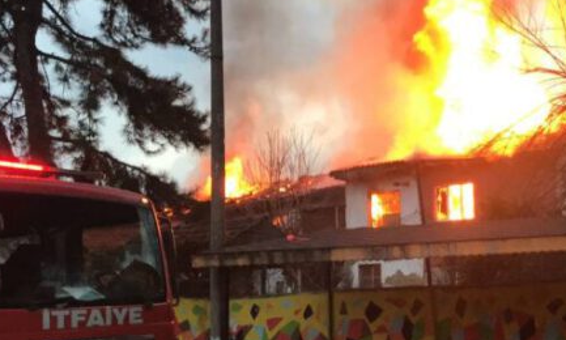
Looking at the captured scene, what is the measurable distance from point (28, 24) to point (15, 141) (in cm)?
225

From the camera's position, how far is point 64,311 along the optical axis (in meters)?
5.64

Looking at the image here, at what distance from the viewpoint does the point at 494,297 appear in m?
10.1

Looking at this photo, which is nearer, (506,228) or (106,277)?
(106,277)

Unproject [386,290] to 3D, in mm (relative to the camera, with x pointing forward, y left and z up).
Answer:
(11094, -1496, -1751)

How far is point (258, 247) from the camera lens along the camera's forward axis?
937cm

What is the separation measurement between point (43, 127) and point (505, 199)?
8450mm

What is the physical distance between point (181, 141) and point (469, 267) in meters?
6.07

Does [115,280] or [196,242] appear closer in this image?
[115,280]

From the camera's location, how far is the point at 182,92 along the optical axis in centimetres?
1507

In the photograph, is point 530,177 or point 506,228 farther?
point 530,177

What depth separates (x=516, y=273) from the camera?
44.8 feet

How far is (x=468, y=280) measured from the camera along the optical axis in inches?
579

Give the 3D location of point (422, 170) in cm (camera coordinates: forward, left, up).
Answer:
(3162, -576, -3)

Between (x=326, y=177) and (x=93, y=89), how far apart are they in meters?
22.4

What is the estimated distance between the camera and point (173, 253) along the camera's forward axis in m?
6.94

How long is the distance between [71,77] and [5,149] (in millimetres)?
1757

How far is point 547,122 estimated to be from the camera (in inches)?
455

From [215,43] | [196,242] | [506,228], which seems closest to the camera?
[506,228]

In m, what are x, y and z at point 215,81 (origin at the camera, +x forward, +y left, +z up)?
(10.39, 0.90, 1.17)

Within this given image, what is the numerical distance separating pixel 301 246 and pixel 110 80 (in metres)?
6.89

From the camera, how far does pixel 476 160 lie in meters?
13.2

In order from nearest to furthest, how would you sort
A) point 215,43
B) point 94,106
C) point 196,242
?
point 215,43, point 94,106, point 196,242
